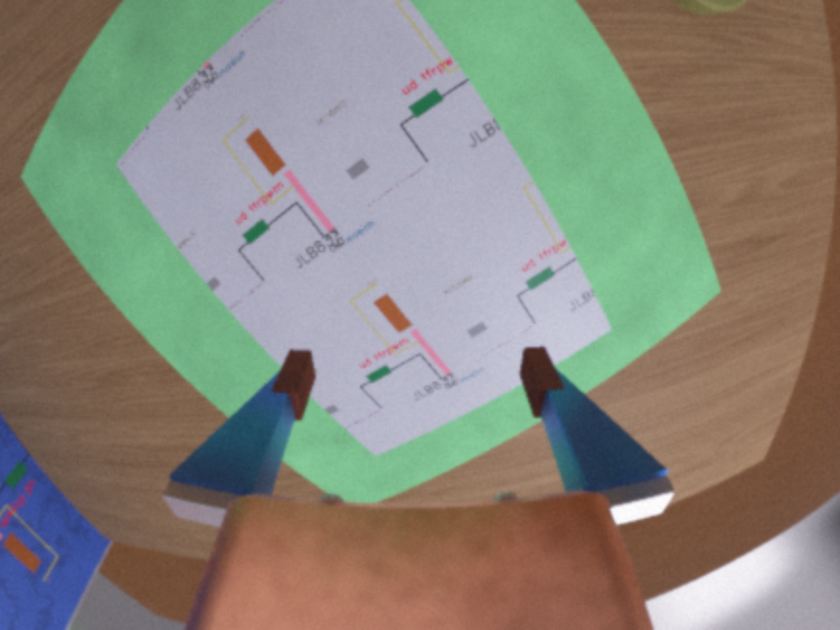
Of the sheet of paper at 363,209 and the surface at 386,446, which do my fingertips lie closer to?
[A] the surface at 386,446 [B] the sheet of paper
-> B
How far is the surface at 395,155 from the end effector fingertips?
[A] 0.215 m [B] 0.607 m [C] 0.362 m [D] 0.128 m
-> D
